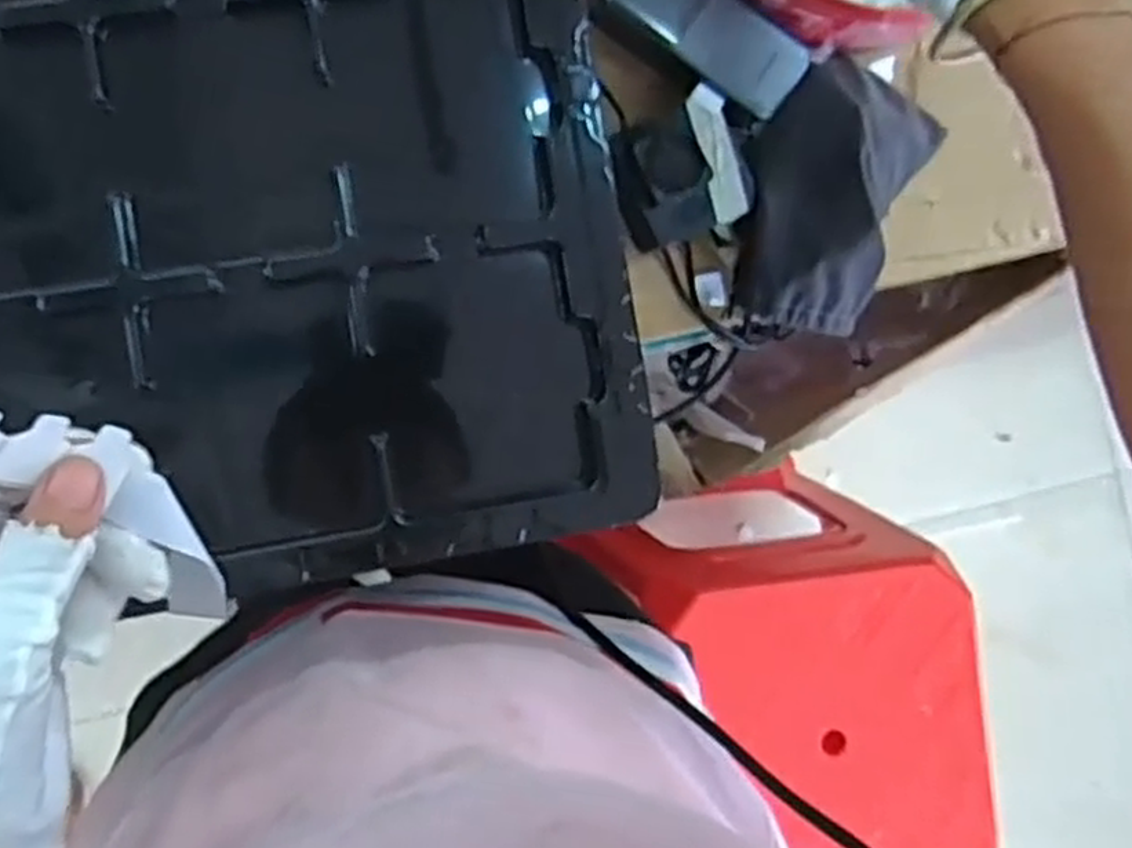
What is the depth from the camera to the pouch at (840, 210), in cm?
62.2
